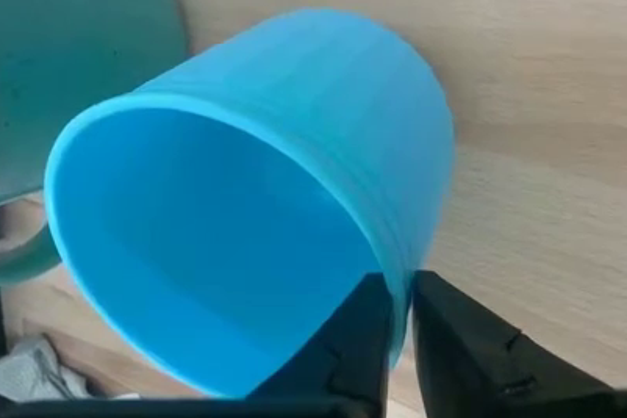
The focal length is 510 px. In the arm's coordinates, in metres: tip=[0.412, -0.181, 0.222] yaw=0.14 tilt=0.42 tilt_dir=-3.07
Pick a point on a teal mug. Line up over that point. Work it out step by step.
Teal mug: pixel (13, 19)
Going straight down, the gripper lands at: (471, 189)
Offset right in the picture ≈ -0.110 m
Offset up in the picture ≈ 0.055 m
Picture right, in the arm's axes = (cos(yaw), sin(yaw)) = (cos(0.14), sin(0.14)) = (0.990, 0.140)
Picture up, in the arm's axes = (-sin(yaw), cos(yaw)) = (-0.140, 0.990)
Move = offset right * picture right + offset up * picture up = -0.110 * (0.990, 0.140) + 0.055 * (-0.140, 0.990) = (-0.117, 0.039) m
Goal = tip + move = (0.412, -0.181) + (-0.117, 0.039) = (0.295, -0.142) m
Length of the move = sqrt((-0.117)^2 + 0.039^2) = 0.123 m
Lined up to begin with (within 0.02 m)? 0.123 >= 0.02, so no
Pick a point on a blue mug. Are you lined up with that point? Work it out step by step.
Blue mug: pixel (246, 182)
Going straight down, the gripper lands at: (471, 189)
Offset right in the picture ≈ -0.065 m
Offset up in the picture ≈ 0.005 m
Picture right, in the arm's axes = (cos(yaw), sin(yaw)) = (cos(0.14), sin(0.14)) = (0.990, 0.140)
Picture up, in the arm's axes = (-sin(yaw), cos(yaw)) = (-0.140, 0.990)
Move = offset right * picture right + offset up * picture up = -0.065 * (0.990, 0.140) + 0.005 * (-0.140, 0.990) = (-0.065, -0.004) m
Goal = tip + move = (0.412, -0.181) + (-0.065, -0.004) = (0.347, -0.185) m
Length of the move = sqrt((-0.065)^2 + (-0.004)^2) = 0.065 m
Lined up (within 0.02 m)? 0.065 >= 0.02, so no
